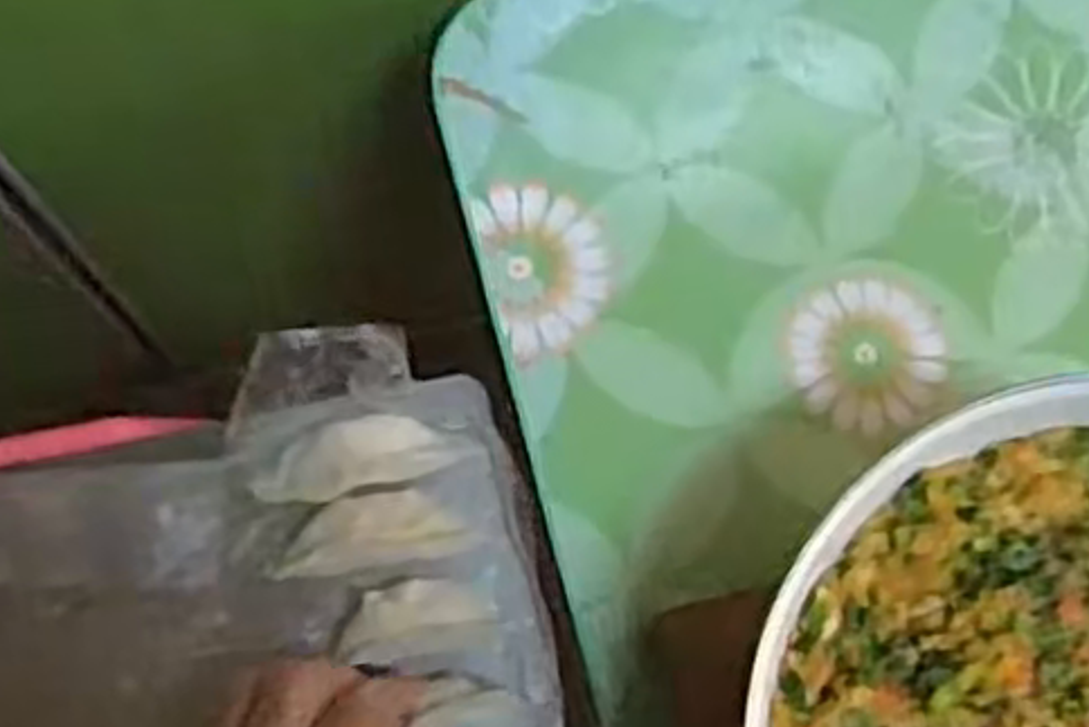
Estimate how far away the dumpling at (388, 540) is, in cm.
47.9
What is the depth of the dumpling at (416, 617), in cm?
47.3
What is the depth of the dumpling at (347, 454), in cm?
47.3
